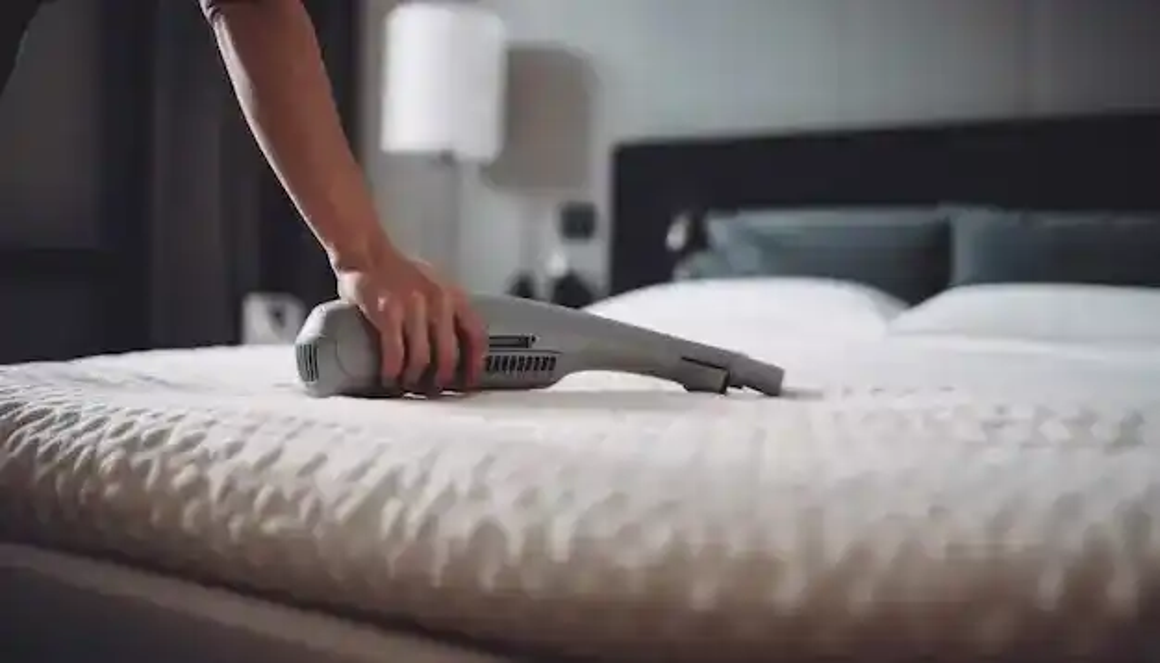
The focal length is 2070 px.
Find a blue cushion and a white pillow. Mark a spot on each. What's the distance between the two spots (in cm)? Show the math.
Blue cushion: pixel (832, 247), depth ≈ 418.5 cm
White pillow: pixel (758, 306), depth ≈ 381.1 cm
Difference across the image ≈ 22.1 cm
Depth difference = 418.5 - 381.1 = 37.4 cm
Total distance = sqrt(difference across the image^2 + depth difference^2) = sqrt(22.1^2 + 37.4^2) = 43.4 cm
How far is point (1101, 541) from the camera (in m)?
1.492
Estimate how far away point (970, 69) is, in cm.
433.9
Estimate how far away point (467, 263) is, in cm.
528.6
